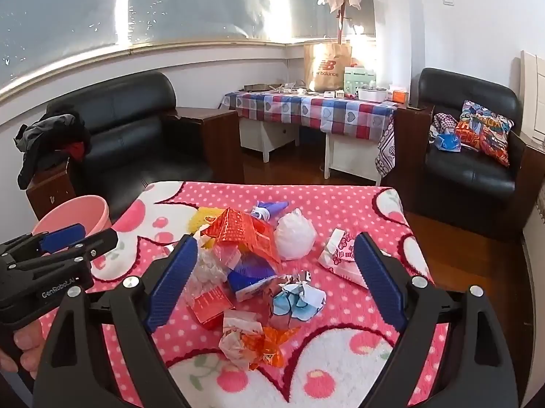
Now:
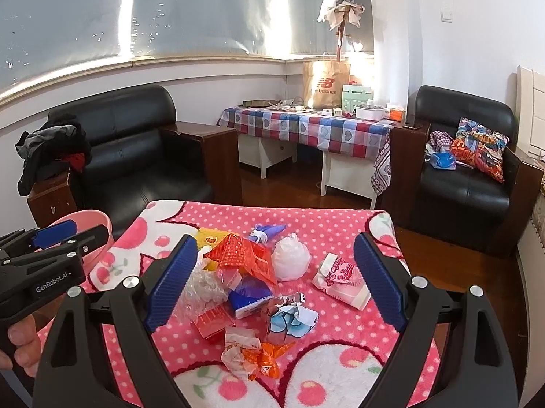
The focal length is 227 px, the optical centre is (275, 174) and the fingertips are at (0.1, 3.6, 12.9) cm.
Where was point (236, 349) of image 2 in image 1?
[236, 335]
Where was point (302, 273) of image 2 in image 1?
[307, 251]
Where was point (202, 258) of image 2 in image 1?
[199, 236]
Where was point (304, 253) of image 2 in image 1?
[309, 229]
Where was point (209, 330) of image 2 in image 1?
[207, 314]
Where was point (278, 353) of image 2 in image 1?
[282, 339]
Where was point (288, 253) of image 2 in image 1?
[292, 229]
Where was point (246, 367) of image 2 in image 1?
[247, 354]
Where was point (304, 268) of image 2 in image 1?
[309, 245]
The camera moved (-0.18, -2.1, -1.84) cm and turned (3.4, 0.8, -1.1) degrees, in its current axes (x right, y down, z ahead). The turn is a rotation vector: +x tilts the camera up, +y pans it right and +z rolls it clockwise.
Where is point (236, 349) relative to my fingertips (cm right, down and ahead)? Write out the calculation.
In image 1: (236, 335)
Lens distortion: too large to triangulate
Depth by eye ~ 16.6 cm
Right of the camera ~ -3.7 cm
Down from the camera ~ 16.8 cm
Offset = (right, down, depth) - fingertips = (-3.7, 16.8, 16.6) - (0.1, 3.6, 12.9) = (-3.8, 13.2, 3.7) cm
Is that point where the fingertips would close? no
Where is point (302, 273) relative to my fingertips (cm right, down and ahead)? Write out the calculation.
In image 1: (307, 251)
Lens distortion: small
Corrected for the turn = (307, 251) rotated by (-3.4, -0.8, 1.1) degrees = (303, 267)
Disparity in y = 267 - 273 = -6 px, too small to triangulate
Depth by eye ~ 29.2 cm
Right of the camera ~ 3.7 cm
Down from the camera ~ 13.8 cm
Offset = (right, down, depth) - fingertips = (3.7, 13.8, 29.2) - (0.1, 3.6, 12.9) = (3.6, 10.2, 16.3) cm
Is that point where the fingertips would close? no
